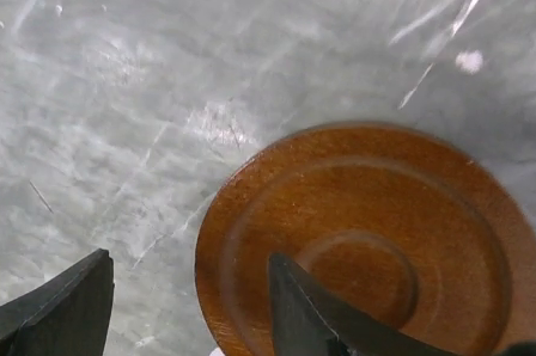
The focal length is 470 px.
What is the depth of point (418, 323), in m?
0.15
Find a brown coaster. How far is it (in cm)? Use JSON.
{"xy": [372, 243], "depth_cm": 14.9}
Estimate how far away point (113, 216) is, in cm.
19.5
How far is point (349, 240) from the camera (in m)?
0.15
